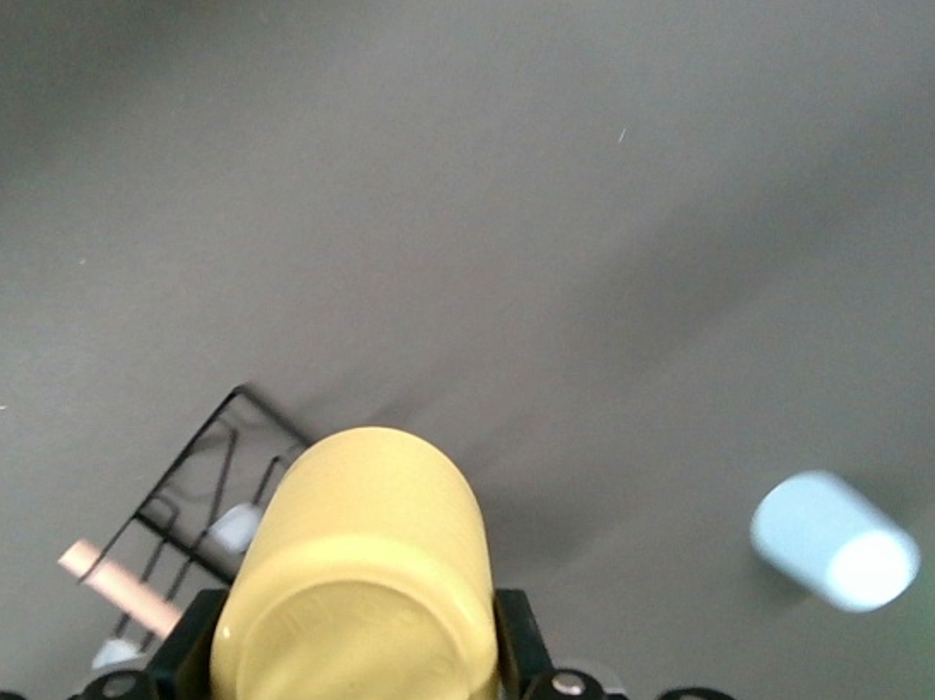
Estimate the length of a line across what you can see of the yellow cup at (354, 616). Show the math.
True size ≈ 5.3 cm
Endpoints: (220, 616), (494, 616)
Size in pixels = 494 − 220 = 274 px
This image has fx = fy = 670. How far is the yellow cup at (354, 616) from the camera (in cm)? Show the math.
Depth = focal length × true size ÷ size in pixels = 670 × 5.3 ÷ 274 = 13.0 cm
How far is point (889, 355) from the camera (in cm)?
48.9
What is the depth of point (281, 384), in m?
0.483
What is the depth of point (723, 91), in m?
0.439
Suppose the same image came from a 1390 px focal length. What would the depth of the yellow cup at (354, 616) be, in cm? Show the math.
Depth = focal length × true size ÷ size in pixels = 1390 × 5.3 ÷ 274 = 26.9 cm
